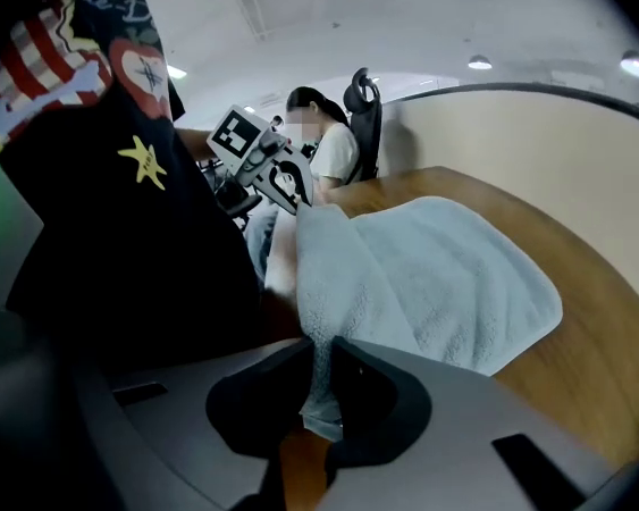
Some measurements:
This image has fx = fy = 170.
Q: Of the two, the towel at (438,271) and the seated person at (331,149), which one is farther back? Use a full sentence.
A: Given the towel at (438,271) and the seated person at (331,149), the farther one from the lens is the seated person.
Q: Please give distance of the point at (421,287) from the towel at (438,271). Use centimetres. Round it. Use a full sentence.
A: The vector from the point at (421,287) to the towel at (438,271) has a length of 4 centimeters.
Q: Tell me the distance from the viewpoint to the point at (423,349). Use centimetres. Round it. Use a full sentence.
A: The estimated depth of the point at (423,349) from the camera is 13 centimeters.
